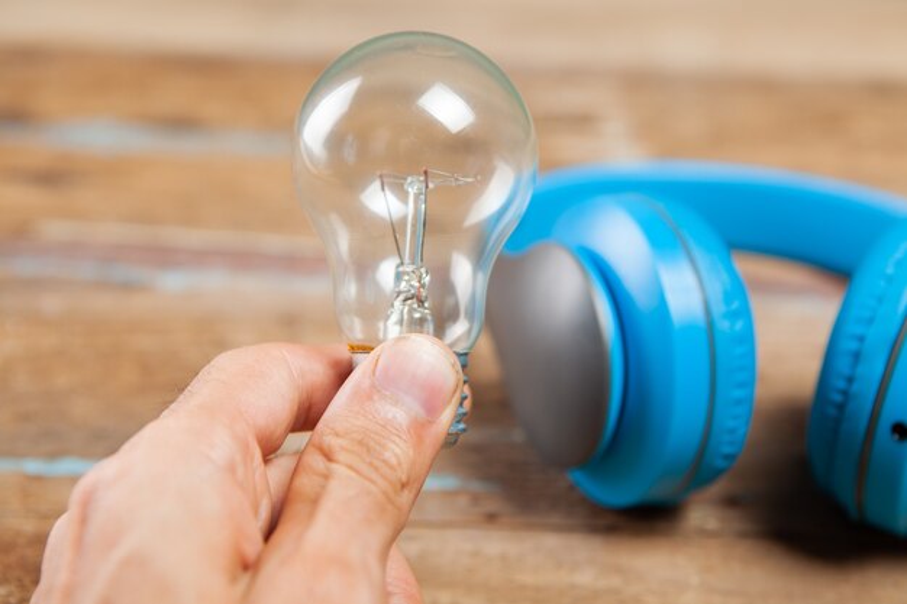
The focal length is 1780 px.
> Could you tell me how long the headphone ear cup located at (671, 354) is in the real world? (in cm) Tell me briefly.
Approximately 8.2 centimeters.
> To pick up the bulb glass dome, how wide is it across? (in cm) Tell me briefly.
Probably around 6.0 centimeters.
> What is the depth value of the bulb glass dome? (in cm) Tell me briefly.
Depth: 46.0 centimeters.
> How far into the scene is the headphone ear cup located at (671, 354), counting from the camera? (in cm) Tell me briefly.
Looks like 49.0 centimeters.
